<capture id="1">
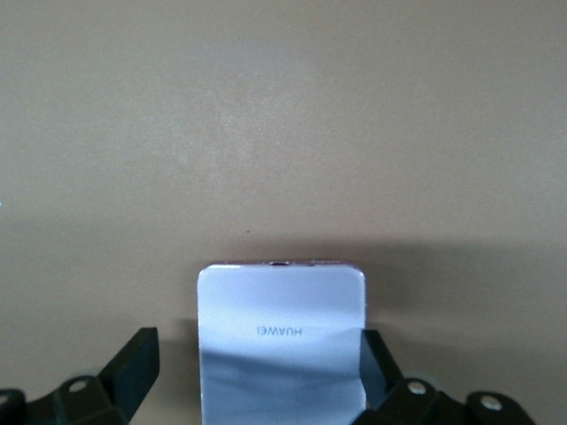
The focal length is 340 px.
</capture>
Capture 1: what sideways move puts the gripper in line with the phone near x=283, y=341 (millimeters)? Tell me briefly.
Best guess: 10 millimetres to the right.

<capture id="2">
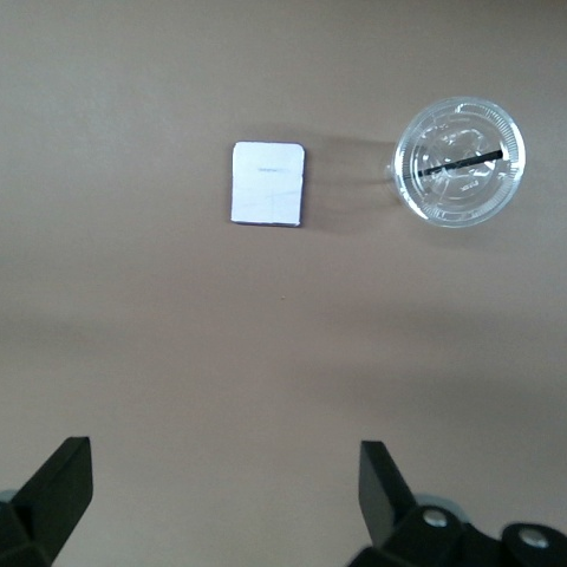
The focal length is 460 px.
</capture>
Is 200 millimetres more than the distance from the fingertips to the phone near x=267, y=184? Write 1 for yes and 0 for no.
0

